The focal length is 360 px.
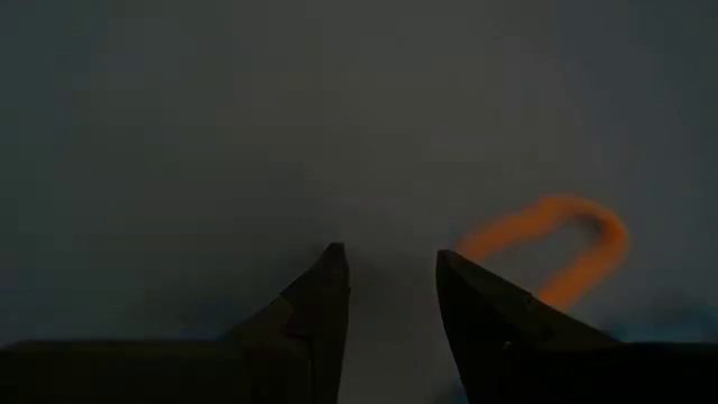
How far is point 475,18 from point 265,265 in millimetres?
110

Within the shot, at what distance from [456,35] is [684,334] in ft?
0.551

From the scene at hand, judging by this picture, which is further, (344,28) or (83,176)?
(344,28)

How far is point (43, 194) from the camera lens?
3.55 inches

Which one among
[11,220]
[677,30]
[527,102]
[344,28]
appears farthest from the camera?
[677,30]

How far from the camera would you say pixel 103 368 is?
3.5 cm

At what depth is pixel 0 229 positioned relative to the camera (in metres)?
0.088

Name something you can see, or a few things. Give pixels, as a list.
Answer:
- orange band (561, 247)

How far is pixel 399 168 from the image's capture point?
0.394ft

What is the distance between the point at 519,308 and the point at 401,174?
0.201ft

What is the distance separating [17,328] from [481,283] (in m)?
0.113

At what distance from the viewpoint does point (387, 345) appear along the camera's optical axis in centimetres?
11.9

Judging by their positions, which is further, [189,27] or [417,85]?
[417,85]

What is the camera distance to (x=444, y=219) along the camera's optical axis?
0.125 metres

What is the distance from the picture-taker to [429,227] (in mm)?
124

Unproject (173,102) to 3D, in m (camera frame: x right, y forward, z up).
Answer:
(-0.052, 0.099, 0.028)

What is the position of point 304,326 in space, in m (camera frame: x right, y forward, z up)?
(-0.010, 0.062, -0.021)

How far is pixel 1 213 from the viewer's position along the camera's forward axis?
88 millimetres
